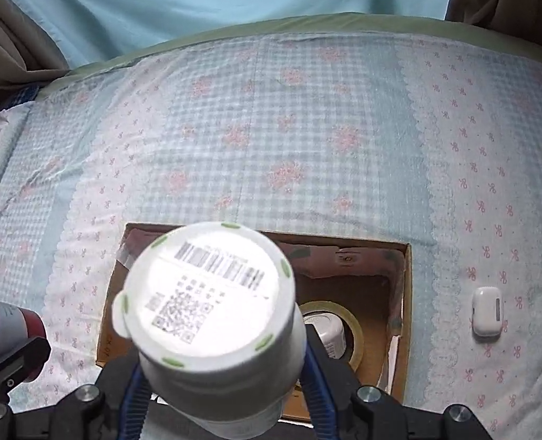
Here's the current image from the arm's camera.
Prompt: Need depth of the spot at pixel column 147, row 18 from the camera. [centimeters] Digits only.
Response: 82.2

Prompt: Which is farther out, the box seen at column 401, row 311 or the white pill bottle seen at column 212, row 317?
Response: box

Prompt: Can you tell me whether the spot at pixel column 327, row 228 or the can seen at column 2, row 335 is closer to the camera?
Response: can seen at column 2, row 335

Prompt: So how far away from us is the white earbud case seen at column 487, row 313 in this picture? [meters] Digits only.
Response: 0.306

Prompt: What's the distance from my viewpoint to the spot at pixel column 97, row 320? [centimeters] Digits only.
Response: 41.8

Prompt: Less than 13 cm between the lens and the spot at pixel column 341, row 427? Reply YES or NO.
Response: YES

